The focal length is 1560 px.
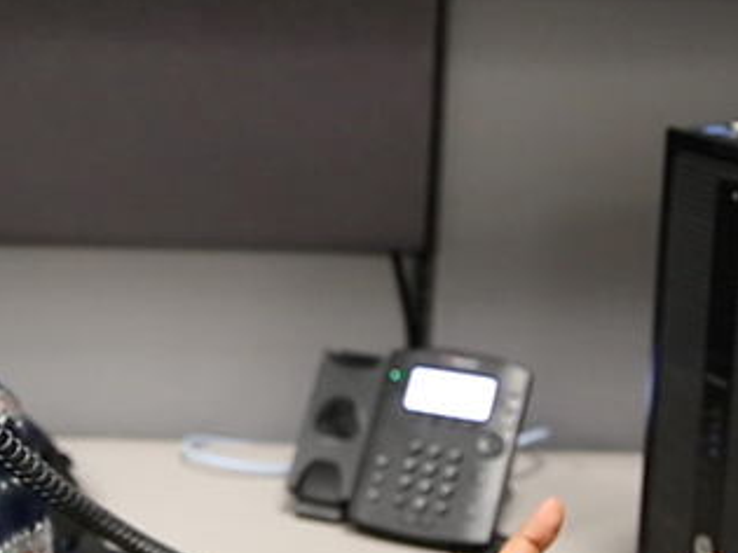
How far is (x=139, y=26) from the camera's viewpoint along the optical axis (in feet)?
4.61

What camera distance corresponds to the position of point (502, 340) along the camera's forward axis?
1560mm

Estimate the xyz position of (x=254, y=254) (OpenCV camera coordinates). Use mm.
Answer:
(-111, -22, 1519)

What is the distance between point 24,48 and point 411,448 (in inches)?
19.6

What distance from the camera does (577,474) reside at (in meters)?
1.51

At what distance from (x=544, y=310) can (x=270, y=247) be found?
28 centimetres

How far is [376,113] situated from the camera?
4.73ft

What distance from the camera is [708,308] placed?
1.13 m

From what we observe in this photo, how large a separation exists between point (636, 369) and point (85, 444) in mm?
544

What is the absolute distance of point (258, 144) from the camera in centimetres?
144

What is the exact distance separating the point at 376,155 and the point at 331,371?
0.66 ft

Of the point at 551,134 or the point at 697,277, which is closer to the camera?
the point at 697,277

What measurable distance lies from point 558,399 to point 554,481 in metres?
0.12

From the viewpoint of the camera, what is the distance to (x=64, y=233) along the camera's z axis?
4.73 ft

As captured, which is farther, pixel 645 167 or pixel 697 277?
pixel 645 167

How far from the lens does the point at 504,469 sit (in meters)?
1.35

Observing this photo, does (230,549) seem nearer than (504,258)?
Yes

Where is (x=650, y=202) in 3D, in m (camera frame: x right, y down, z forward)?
(0.26, -0.07, 1.54)

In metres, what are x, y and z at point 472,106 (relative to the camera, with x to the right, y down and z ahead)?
(0.10, -0.16, 1.50)

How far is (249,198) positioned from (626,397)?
16.9 inches

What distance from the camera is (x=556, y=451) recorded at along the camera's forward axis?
1.59 m
